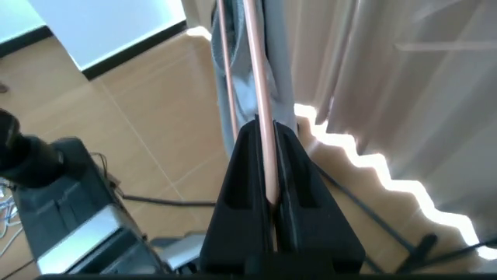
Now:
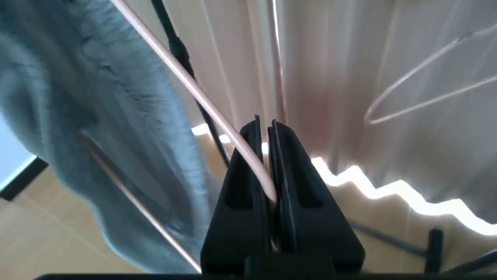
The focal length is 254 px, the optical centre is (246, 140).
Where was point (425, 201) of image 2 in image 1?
[434, 207]
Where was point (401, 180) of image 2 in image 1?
[418, 181]
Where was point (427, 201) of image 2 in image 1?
[436, 207]
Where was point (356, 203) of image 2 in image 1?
[368, 186]
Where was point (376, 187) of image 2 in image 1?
[393, 178]
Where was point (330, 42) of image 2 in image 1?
[404, 19]
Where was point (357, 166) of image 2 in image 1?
[384, 155]
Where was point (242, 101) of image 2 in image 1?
[303, 57]
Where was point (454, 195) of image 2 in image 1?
[463, 210]
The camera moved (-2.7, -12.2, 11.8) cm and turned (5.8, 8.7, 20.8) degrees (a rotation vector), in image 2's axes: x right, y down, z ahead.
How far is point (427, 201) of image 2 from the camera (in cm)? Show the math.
In image 1: (436, 207)
Lens distortion: small
With the camera's turn undone = (436, 207) rotated by (-5.8, -8.7, -20.8) degrees = (399, 166)
Shift in y = 166 - 201 = -35 px
Pixels from centre = 166 - 140 = 26 px
Depth = (focal length × move down - pixels from centre × move ahead) / shift = (254 × (-12.2) - 26 × 11.8) / (-35) = (-3098.8 - 306.8) / (-35) = -3405.6 / (-35) = 97.3 cm
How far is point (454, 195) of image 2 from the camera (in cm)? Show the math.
In image 1: (463, 210)
Lens distortion: too large to triangulate
Depth by eye ≈ 91.8 cm
